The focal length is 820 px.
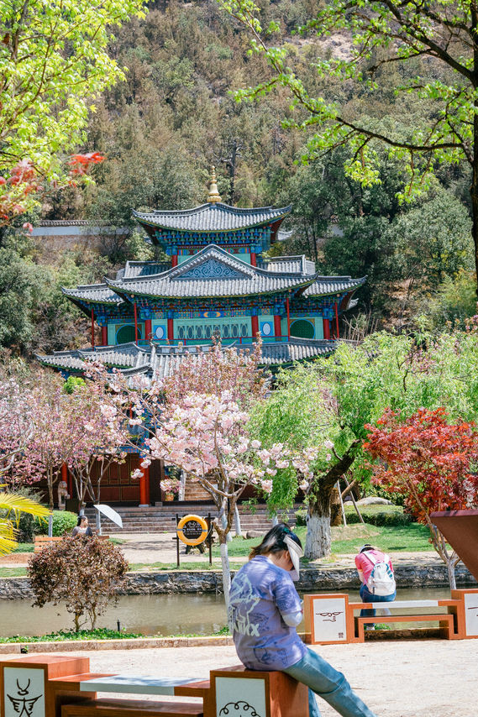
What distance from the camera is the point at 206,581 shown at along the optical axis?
19629 mm

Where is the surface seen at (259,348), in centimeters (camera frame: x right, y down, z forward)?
(73, -38, 2956)

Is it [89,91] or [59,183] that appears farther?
[89,91]

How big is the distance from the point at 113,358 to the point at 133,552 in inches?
615

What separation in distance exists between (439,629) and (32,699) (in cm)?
699

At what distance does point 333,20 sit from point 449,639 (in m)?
8.04

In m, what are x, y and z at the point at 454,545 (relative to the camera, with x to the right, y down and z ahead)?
(1.62, 1.40, 6.12)

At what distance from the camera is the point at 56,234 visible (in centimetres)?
6323

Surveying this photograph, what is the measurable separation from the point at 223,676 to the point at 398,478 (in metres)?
9.57

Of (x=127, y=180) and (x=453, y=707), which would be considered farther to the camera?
(x=127, y=180)

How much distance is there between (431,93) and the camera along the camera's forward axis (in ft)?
20.4

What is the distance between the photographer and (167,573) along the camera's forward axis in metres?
19.7

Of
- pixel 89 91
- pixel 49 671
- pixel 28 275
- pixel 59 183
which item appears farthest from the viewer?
pixel 28 275

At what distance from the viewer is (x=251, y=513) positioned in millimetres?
32264

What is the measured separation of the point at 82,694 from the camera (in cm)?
596

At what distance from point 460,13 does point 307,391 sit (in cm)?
1403

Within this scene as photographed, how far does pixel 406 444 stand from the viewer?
14.0 meters

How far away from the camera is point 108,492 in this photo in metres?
37.0

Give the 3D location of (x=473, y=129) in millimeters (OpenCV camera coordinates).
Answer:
(1823, -1780, 6400)

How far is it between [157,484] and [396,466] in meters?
23.5

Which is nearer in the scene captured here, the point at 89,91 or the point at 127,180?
the point at 89,91

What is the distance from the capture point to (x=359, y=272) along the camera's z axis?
54880 millimetres

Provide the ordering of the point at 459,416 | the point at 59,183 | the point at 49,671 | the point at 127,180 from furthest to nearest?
the point at 127,180
the point at 459,416
the point at 59,183
the point at 49,671
